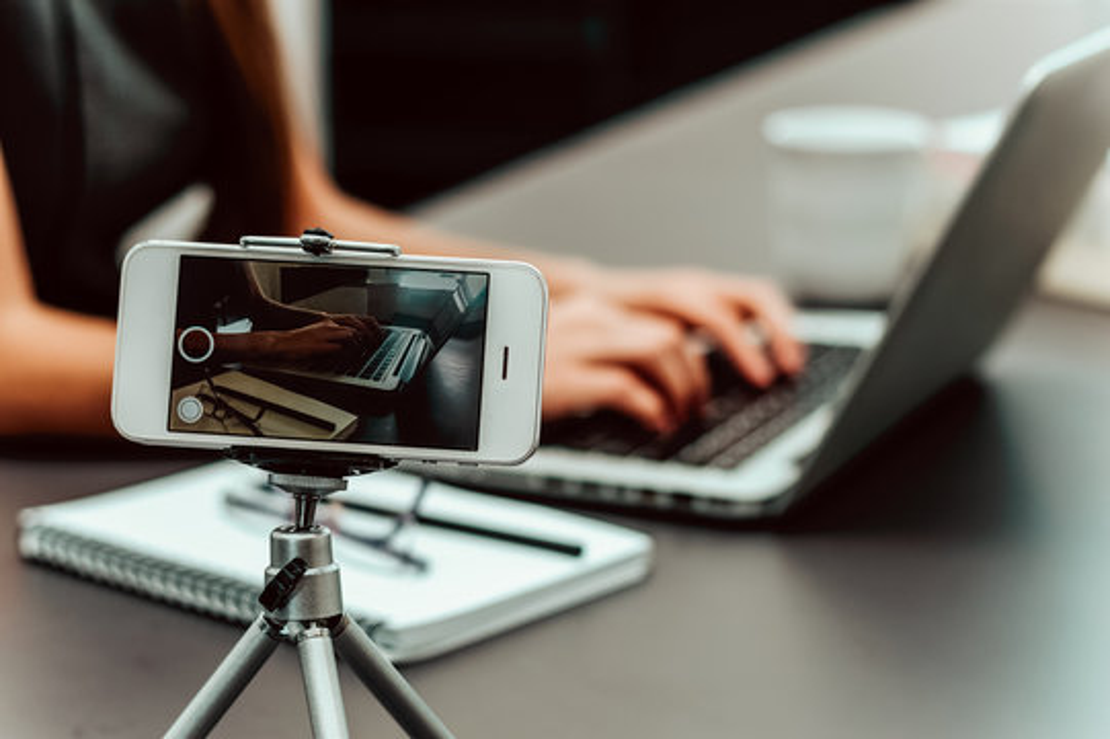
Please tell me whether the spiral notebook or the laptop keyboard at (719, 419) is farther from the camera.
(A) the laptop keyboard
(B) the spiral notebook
(A) the laptop keyboard

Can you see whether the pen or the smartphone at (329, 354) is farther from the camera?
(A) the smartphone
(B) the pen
(B) the pen

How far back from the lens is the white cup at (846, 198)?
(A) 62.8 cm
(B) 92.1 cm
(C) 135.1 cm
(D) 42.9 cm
(C) 135.1 cm

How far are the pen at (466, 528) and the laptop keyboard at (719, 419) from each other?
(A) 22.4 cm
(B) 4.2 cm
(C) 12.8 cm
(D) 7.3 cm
(A) 22.4 cm

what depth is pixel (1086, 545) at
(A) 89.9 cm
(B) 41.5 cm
(A) 89.9 cm

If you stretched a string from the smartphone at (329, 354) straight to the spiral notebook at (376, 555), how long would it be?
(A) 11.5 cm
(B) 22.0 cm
(B) 22.0 cm

